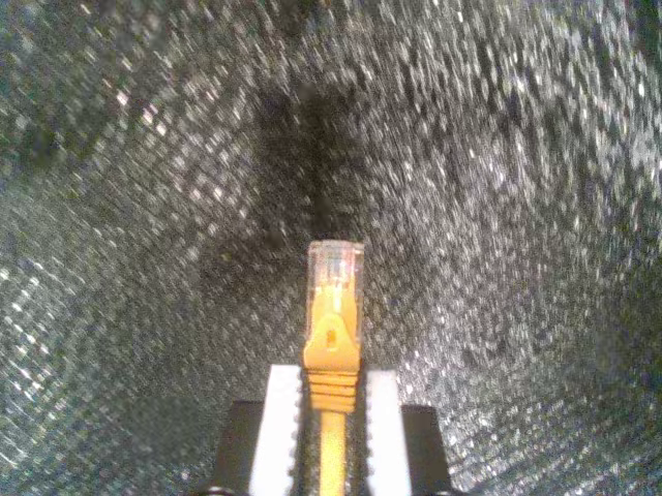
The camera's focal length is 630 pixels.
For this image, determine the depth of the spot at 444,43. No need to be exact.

351mm

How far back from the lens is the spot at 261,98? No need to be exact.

355mm

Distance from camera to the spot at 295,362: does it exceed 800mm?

no

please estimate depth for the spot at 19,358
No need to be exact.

359mm

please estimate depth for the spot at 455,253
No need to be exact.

354mm

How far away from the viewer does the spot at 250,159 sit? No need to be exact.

355mm

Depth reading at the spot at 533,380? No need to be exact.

350mm

